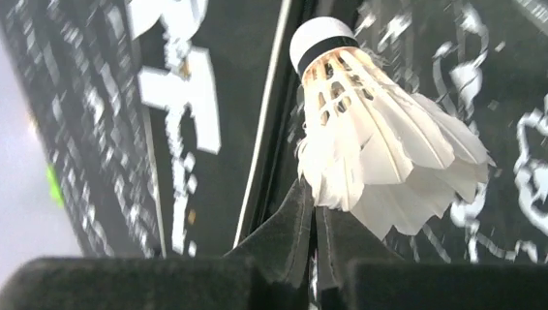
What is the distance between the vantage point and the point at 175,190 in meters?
0.42

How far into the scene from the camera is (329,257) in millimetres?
79

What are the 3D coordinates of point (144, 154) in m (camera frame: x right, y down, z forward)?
(-0.138, -0.001, 0.472)

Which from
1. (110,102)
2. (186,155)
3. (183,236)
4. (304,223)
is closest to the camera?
(304,223)

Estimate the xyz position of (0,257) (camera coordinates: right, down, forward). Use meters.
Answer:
(-0.427, 0.159, 0.714)

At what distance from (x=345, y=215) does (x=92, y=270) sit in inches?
3.00

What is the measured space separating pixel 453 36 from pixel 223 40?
6.56 inches

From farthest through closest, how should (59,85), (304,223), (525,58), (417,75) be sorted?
(59,85)
(417,75)
(525,58)
(304,223)

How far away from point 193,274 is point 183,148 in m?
0.36

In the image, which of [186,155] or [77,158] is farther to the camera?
[77,158]

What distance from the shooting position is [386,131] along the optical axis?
120mm

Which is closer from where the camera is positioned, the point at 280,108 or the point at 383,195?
the point at 383,195

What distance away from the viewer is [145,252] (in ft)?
1.84

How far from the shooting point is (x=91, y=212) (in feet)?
2.13

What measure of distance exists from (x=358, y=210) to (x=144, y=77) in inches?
12.64

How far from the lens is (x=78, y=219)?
696mm

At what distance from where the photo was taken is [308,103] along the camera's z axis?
0.14 m

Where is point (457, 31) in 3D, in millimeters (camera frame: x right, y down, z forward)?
(92, -62, 198)

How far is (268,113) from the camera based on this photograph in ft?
0.98

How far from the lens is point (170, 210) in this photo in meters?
0.44

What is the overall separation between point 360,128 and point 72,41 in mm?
477

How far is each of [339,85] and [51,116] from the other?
59.6 cm

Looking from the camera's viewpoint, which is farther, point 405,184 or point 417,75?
point 417,75
